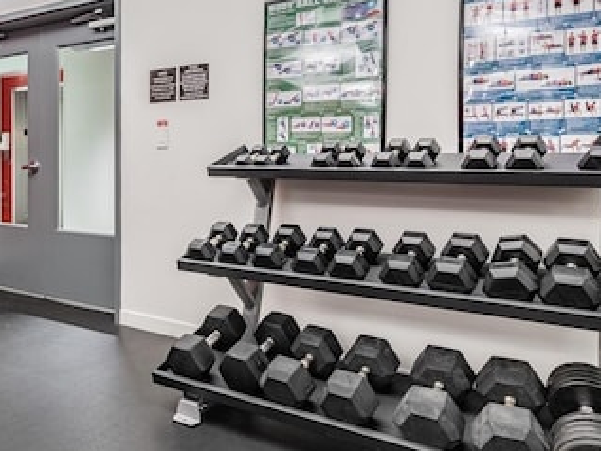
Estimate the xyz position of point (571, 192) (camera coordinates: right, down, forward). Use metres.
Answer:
(1.08, -0.15, 2.55)

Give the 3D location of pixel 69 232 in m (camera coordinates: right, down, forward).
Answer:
(-1.83, 0.06, 4.04)

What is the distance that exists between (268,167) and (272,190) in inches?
12.6

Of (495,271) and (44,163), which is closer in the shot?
(495,271)

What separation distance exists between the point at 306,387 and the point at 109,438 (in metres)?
0.84

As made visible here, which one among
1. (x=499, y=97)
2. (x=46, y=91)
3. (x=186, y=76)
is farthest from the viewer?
(x=46, y=91)

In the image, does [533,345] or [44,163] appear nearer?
[533,345]

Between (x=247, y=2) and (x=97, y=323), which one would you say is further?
(x=97, y=323)

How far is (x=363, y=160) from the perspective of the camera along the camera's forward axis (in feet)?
8.49

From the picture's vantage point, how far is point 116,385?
9.00 feet

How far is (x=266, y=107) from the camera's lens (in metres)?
3.06

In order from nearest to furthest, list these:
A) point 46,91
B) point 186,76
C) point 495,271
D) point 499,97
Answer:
point 495,271, point 499,97, point 186,76, point 46,91

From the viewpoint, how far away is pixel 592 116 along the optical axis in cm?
250

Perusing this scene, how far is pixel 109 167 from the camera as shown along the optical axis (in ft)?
12.9

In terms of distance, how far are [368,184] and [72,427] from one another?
181cm

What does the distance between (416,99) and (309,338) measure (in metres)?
1.24

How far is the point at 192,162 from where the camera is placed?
3302mm

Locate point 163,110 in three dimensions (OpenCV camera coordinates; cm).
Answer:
(-88, -74, 335)

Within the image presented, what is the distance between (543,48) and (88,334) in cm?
299

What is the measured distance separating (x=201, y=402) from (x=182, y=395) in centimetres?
12

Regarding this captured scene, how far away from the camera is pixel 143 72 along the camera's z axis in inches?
134

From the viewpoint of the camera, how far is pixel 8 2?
151 inches

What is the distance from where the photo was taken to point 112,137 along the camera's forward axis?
3837mm
